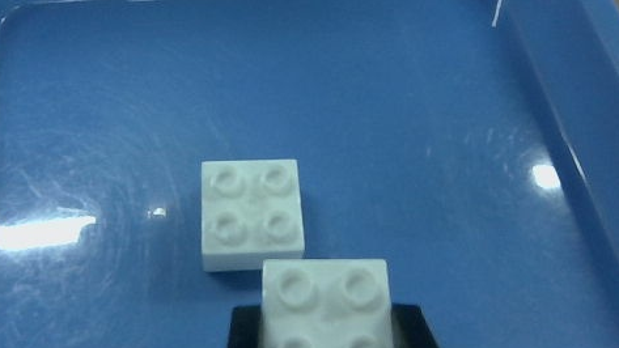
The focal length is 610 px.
- Does the block located at 250,223 surpass 0.5 in in width? Return a boolean.
- true
- Pick the nearer of the block located at 250,223 and the tray located at 431,49. Answer in a sentence.
- Depth-wise, of the block located at 250,223 and the tray located at 431,49, the nearer is the block.
